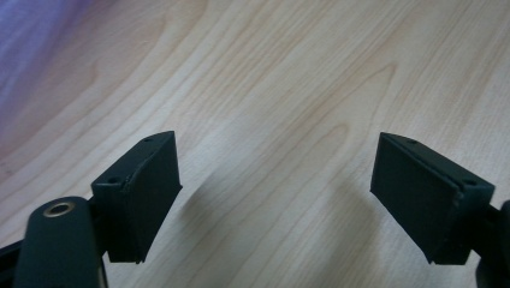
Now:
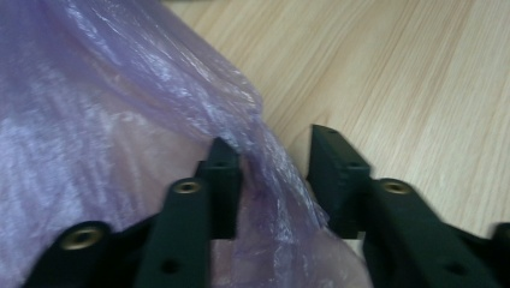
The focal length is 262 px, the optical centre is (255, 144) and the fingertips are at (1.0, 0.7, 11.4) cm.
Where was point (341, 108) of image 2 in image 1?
[404, 62]
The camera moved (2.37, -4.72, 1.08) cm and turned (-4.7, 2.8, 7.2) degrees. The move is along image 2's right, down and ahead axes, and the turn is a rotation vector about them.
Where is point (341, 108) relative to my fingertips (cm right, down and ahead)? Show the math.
Same point in image 1: (404, 62)
Lens distortion: small
Corrected for the turn = (404, 62) rotated by (4.7, -2.8, -7.2) degrees = (379, 23)
Disparity in y = 23 − 108 = -85 px
Pixels from centre = 23 − 144 = -121 px
Depth = (focal length × move down − pixels from centre × move ahead) ÷ disparity = (262 × (-4.72) − (-121) × 1.08) ÷ (-85) = (-1236.64 − (-130.68)) ÷ (-85) = -1105.96 ÷ (-85) = 13.0 cm
Right of the camera = (x − centre x) × depth ÷ focal length = (341 − 255) × 13.0 ÷ 262 = 4.3 cm
Down from the camera = (y − centre y) × depth ÷ focal length = (108 − 144) × 13.0 ÷ 262 = -1.8 cm
From the fingertips = (right, down, depth) − fingertips = (4.3, -1.8, 13.0) − (1.0, 0.7, 11.4) = (3.3, -2.5, 1.6) cm
Would the fingertips close on that exact spot? no
